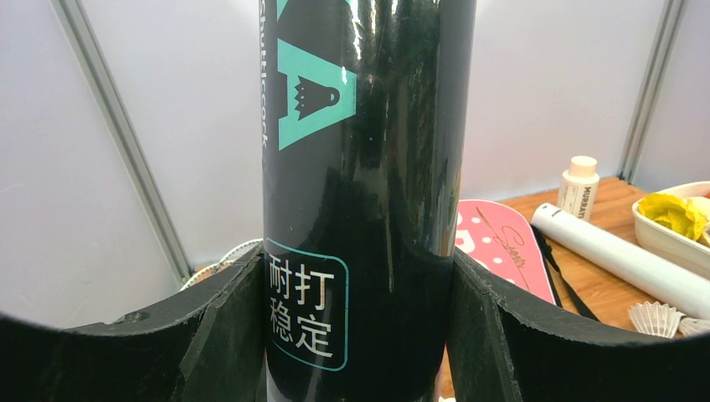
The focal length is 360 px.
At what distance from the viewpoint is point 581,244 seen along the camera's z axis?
2.299ft

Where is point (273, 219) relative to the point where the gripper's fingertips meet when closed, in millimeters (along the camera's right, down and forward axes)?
(-23, -13, -48)

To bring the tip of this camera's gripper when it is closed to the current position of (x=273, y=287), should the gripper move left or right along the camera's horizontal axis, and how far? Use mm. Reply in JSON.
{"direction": "left", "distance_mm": 24}

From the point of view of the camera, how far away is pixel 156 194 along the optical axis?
74.3cm

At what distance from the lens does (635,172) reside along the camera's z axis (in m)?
0.988

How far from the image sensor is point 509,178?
37.13 inches

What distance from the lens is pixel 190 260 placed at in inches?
33.31

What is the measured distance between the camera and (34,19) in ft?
1.631

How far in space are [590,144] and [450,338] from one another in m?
1.031

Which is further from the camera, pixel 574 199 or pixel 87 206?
pixel 574 199

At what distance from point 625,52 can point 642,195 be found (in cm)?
35.0

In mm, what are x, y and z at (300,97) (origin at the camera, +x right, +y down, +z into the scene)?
(-15, -26, 89)

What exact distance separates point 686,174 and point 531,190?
1.136 ft

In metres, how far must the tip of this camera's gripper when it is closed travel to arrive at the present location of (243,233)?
0.749

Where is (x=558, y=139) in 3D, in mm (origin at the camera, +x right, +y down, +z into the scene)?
(505, -167, 920)

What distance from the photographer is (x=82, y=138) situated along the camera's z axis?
0.551m

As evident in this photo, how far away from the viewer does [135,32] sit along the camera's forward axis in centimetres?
61.5

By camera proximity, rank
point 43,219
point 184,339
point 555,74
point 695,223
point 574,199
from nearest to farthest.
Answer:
1. point 184,339
2. point 43,219
3. point 695,223
4. point 574,199
5. point 555,74

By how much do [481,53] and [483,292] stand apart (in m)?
0.795

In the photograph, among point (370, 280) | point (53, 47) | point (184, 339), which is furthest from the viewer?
point (53, 47)

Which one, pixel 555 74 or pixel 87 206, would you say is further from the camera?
pixel 555 74

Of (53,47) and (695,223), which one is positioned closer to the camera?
(53,47)

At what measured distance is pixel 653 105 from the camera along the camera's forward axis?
0.902 m

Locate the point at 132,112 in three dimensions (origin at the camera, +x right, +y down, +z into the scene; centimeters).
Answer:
(-42.9, -17.2, 67.2)

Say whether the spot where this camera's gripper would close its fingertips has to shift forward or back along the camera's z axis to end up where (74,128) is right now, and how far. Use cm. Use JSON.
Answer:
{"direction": "forward", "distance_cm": 38.5}

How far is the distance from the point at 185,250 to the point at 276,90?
843mm

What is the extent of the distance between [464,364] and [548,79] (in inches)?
35.51
